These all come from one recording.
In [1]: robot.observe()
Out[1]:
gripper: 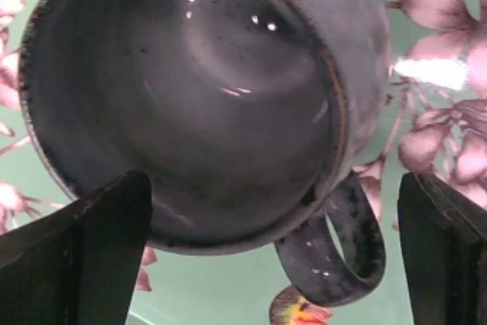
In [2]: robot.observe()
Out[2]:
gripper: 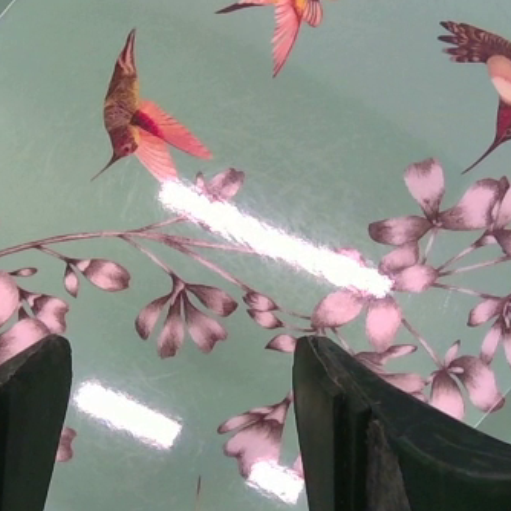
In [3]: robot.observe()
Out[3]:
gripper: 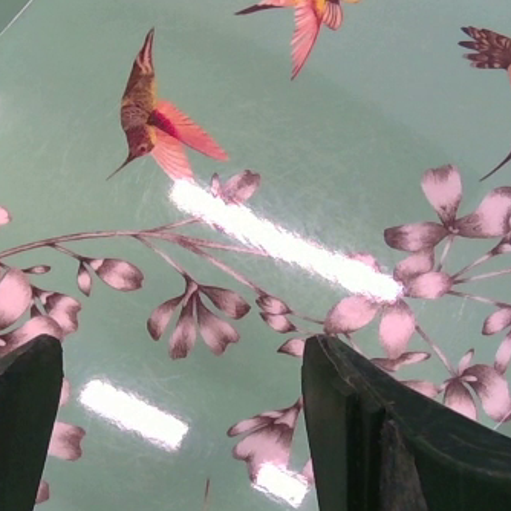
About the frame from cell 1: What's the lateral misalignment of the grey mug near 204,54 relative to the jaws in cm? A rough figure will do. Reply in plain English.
Around 2 cm left.
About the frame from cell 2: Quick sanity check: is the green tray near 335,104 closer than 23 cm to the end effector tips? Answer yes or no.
yes
